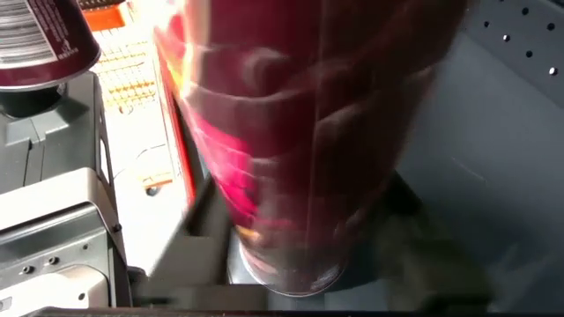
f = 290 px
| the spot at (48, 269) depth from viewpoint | 0.307 metres |
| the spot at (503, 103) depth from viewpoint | 0.250 metres |
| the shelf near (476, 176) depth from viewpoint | 0.213 metres |
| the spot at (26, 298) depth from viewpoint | 0.278 metres |
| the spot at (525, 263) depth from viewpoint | 0.180 metres |
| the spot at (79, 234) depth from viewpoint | 0.328 metres |
